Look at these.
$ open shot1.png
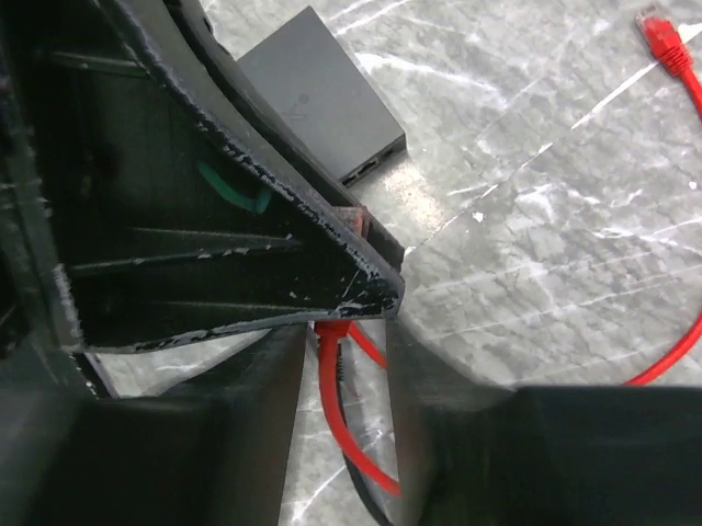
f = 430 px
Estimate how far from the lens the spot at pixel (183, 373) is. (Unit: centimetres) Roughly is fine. 28
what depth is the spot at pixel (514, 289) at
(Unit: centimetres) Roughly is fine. 25
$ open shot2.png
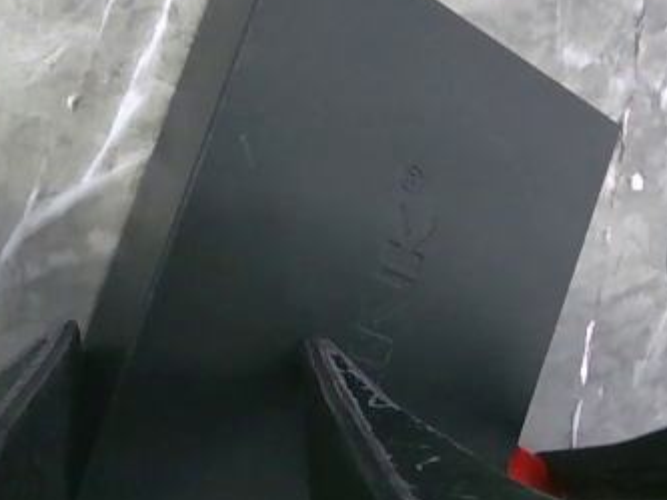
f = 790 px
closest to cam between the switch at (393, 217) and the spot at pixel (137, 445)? spot at pixel (137, 445)
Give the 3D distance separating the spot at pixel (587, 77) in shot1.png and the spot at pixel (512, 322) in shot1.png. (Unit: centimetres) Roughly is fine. 15
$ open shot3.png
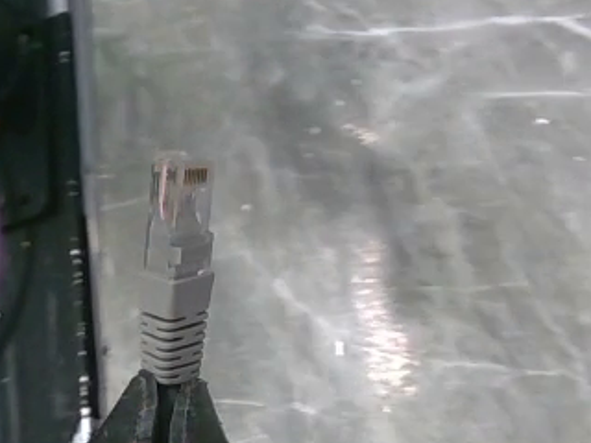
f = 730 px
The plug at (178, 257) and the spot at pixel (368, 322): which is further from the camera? spot at pixel (368, 322)
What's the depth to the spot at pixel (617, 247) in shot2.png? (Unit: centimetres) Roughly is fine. 24
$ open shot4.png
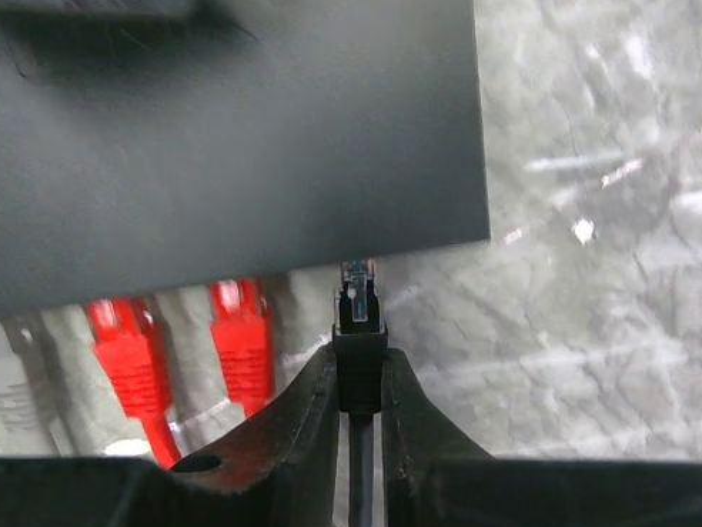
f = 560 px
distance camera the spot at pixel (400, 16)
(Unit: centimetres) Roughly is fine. 11
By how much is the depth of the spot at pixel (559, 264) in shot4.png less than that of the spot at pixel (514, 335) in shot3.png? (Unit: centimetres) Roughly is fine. 13
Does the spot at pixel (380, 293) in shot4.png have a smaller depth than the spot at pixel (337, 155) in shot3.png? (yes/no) Yes
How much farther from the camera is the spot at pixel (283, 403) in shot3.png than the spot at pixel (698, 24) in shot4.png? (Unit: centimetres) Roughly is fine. 17
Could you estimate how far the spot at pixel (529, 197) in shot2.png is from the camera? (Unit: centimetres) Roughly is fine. 18
